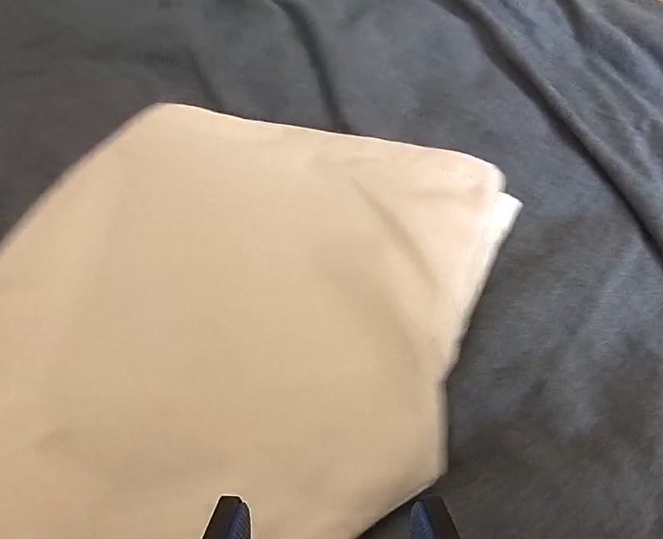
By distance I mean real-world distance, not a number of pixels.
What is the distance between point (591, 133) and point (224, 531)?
28.0 cm

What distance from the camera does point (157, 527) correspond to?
0.438ft

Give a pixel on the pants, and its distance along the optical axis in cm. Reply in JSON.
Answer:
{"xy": [175, 342], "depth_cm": 18.6}

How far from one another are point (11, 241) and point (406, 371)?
0.718ft

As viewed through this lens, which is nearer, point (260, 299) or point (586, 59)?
point (260, 299)

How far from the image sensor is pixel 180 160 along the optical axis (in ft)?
0.86

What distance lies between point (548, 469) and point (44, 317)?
221 mm

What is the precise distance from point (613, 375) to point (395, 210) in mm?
120

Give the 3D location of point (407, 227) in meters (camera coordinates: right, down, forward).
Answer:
(0.033, -0.019, 0.222)

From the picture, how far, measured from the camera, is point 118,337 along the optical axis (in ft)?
0.62

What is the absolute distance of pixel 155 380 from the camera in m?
0.17

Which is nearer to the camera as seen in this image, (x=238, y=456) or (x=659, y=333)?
(x=238, y=456)

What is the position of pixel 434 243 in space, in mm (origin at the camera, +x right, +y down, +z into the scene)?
(44, -12, 214)

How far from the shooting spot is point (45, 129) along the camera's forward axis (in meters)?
0.32

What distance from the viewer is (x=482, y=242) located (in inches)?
8.44

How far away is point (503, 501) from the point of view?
15.7 centimetres

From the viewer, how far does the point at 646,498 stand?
0.15 meters

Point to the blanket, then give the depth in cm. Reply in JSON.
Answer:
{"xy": [649, 383], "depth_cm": 17.9}

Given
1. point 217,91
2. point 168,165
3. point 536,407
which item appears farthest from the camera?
point 217,91
